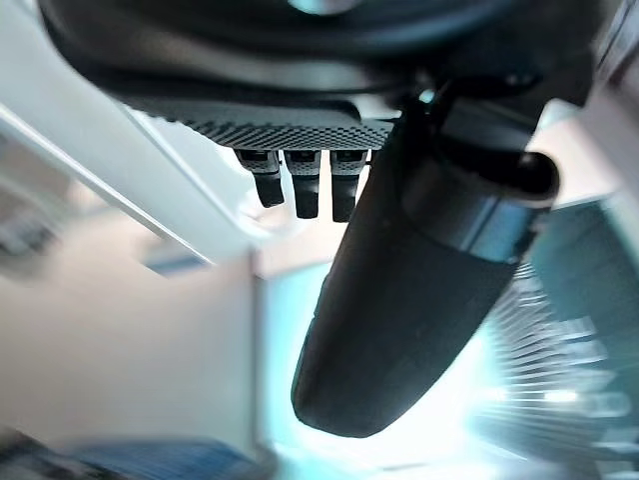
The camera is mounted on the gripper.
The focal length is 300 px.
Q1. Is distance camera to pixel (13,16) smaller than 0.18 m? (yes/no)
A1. No.

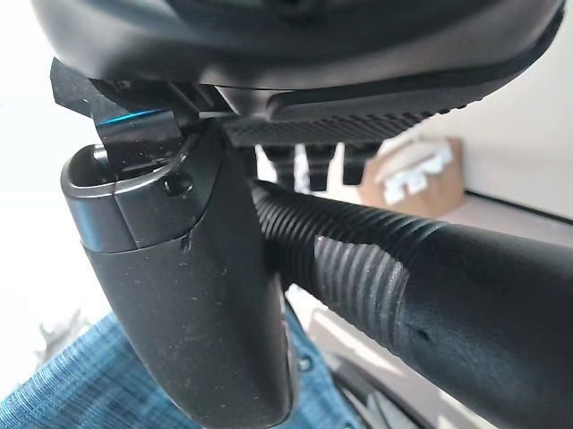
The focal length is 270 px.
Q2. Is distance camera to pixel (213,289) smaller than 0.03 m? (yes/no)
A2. No.

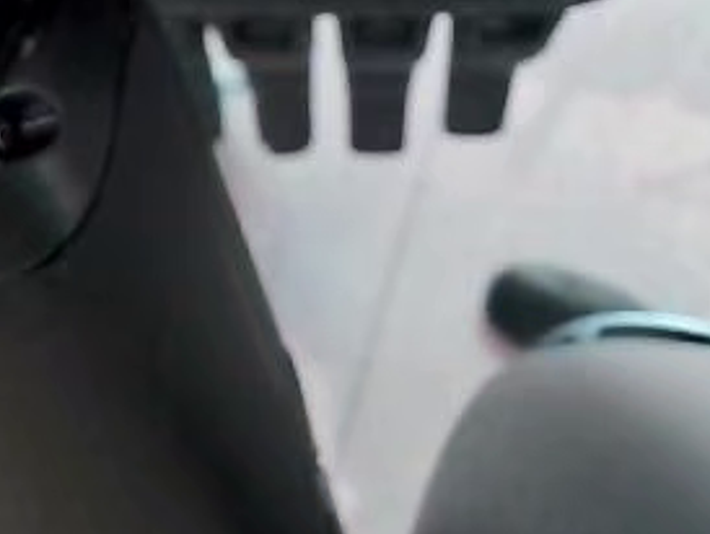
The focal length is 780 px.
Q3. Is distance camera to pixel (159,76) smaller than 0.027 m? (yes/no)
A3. No.

